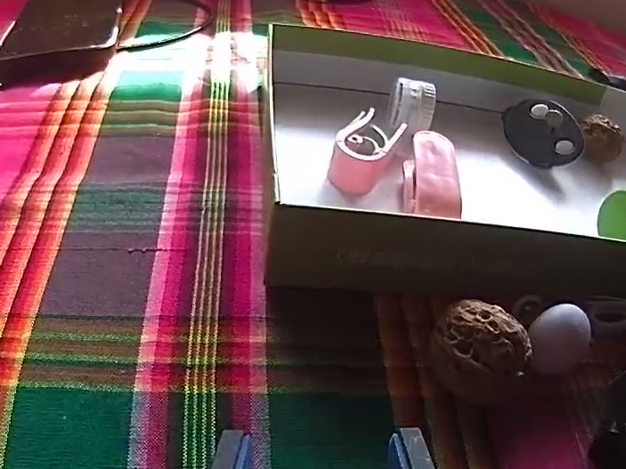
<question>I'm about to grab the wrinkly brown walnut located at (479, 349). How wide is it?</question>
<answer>About 0.029 meters.</answer>
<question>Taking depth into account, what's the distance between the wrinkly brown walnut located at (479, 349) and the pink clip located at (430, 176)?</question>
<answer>About 0.077 meters.</answer>
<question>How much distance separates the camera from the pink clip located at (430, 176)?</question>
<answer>About 0.197 meters.</answer>
